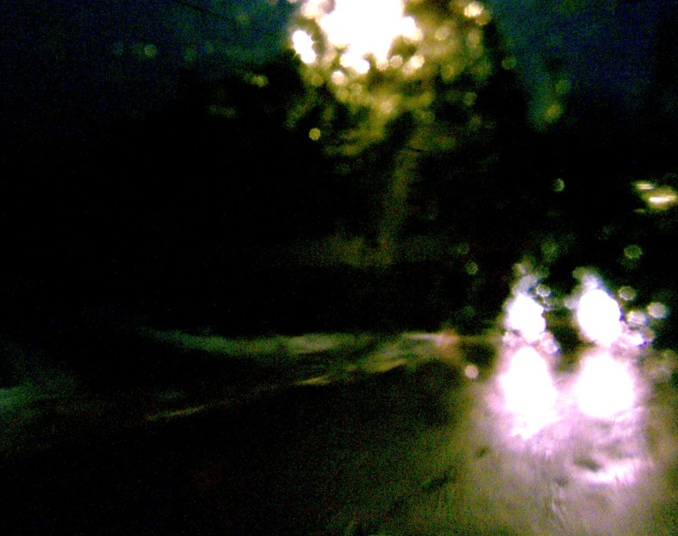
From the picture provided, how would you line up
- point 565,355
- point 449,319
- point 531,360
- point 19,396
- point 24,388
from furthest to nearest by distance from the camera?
point 449,319, point 565,355, point 531,360, point 24,388, point 19,396

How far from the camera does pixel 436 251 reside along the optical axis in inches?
553

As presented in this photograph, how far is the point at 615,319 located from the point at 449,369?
14.0 ft

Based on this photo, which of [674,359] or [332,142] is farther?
[332,142]

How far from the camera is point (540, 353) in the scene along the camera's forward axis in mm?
10692

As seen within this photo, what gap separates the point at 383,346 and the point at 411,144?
17.3 ft

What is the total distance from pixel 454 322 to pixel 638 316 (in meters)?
4.28

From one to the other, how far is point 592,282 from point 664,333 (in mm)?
2922

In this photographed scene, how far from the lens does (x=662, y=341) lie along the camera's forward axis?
461 inches

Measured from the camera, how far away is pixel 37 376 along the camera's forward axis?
871 cm

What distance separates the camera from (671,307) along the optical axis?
1813 centimetres

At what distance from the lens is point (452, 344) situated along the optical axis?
33.3ft

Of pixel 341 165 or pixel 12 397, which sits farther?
pixel 341 165

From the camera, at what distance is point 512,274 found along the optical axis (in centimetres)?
1717

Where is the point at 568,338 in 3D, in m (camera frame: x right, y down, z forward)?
(4.47, 1.40, 11.37)

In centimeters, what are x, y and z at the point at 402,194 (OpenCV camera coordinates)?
(145, -174, 1301)

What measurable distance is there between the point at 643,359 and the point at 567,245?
111ft

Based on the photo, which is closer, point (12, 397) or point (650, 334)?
point (12, 397)

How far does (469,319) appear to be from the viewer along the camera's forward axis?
15.2 m

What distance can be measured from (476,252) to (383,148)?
5.51 meters

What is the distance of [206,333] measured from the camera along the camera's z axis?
12.6 m

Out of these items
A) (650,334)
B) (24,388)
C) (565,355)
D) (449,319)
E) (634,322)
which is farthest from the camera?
(449,319)

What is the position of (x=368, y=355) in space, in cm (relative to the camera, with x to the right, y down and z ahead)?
(49, 157, 996)
